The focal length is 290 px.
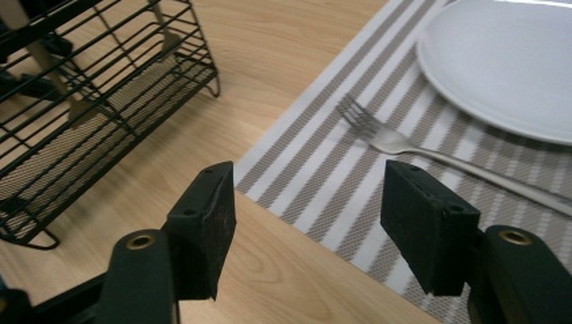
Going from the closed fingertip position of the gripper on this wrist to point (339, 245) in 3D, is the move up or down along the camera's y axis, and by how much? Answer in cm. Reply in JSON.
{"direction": "down", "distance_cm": 4.5}

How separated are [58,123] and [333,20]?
1.070 ft

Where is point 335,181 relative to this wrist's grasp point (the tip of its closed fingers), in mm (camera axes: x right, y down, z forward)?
(28, 6, 106)

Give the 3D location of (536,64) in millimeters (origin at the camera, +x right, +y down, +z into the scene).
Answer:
(215, -85, 249)

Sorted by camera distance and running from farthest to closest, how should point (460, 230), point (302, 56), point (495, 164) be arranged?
point (302, 56)
point (495, 164)
point (460, 230)

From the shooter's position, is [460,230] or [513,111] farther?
[513,111]

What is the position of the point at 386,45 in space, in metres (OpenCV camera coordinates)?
(0.105, -0.121, 0.300)

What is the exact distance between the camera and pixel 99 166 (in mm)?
263

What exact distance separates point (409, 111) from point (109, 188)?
0.860 feet

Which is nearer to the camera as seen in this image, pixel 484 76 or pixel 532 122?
pixel 532 122

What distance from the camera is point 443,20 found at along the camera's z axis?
0.932ft

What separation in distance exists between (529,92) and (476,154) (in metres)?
0.078

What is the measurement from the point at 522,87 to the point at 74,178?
38.7cm

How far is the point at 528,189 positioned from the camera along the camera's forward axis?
185mm

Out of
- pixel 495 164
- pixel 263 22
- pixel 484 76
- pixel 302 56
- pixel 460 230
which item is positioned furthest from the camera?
pixel 263 22

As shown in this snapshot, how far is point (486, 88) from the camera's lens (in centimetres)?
24.1

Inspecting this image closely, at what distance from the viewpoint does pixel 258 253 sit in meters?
0.196

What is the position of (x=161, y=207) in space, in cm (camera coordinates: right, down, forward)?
(-9.7, 3.5, 22.9)

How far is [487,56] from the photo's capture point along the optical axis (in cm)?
26.3

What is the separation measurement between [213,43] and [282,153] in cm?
19.5

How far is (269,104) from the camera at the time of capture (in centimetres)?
27.6

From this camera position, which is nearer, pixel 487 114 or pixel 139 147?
pixel 487 114

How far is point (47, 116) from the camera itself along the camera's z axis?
0.322 meters

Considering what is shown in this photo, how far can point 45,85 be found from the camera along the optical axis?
315 mm

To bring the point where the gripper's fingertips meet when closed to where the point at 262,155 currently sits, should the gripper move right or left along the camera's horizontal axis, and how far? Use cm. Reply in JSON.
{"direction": "left", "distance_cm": 2.8}

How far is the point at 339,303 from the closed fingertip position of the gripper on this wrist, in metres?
0.097

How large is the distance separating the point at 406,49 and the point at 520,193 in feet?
0.563
